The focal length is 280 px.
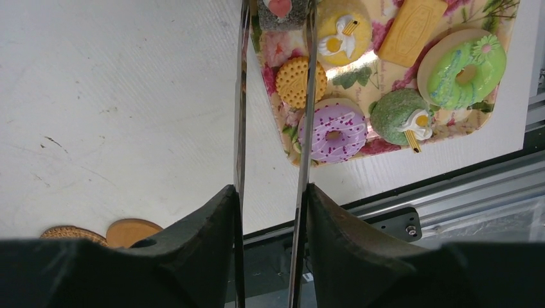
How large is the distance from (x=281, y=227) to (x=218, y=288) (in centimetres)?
32.4

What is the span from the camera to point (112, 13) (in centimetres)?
23.2

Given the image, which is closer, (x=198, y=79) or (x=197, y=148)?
(x=198, y=79)

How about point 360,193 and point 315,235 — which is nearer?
point 315,235

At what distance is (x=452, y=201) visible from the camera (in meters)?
0.383

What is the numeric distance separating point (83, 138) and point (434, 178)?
1.390 feet

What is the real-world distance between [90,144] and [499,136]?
0.463 meters

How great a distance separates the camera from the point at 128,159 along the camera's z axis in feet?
1.061

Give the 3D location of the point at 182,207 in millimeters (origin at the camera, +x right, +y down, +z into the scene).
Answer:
(-122, 69, 372)

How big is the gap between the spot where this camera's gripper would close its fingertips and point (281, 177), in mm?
195

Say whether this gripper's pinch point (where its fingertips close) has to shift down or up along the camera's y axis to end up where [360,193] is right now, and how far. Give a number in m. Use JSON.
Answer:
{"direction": "down", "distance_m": 0.031}

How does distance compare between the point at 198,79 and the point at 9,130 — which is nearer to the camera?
the point at 198,79

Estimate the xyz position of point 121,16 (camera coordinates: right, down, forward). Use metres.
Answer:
(-0.129, -0.119, 0.234)

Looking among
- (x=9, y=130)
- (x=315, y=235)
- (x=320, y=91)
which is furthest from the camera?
(x=9, y=130)

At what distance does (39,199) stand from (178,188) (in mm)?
185

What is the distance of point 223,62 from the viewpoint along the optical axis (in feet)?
0.850

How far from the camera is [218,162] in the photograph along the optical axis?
329 millimetres

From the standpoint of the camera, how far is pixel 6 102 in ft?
0.913

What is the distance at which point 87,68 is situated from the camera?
0.851ft

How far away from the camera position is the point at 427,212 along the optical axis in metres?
0.393

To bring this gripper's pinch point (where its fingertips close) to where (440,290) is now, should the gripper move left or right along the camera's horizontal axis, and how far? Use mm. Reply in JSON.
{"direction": "right", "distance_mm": 22}

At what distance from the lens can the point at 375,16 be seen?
23.3 centimetres

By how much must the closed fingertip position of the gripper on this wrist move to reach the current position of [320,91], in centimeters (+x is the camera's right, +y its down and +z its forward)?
(4.6, -7.9, 11.2)

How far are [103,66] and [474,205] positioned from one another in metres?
0.488

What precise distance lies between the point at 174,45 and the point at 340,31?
146 mm

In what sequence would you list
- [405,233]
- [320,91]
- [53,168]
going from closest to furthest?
[320,91] → [53,168] → [405,233]

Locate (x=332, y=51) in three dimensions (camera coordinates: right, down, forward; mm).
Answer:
(46, -82, 215)
